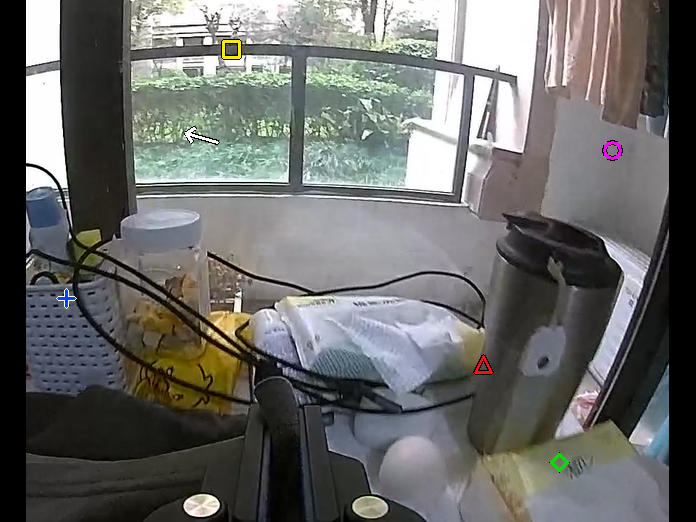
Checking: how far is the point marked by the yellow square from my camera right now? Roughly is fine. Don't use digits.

one hundred sixty-nine centimetres

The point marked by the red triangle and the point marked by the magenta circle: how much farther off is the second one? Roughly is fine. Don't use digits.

one hundred fifty centimetres

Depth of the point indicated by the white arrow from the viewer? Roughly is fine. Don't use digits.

one hundred seventy-nine centimetres

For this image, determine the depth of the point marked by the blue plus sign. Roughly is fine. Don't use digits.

twenty-eight centimetres

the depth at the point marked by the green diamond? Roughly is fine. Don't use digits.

twenty-three centimetres

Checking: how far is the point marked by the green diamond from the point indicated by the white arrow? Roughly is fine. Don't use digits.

one hundred eighty-eight centimetres

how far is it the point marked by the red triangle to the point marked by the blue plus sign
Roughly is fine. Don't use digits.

thirty centimetres

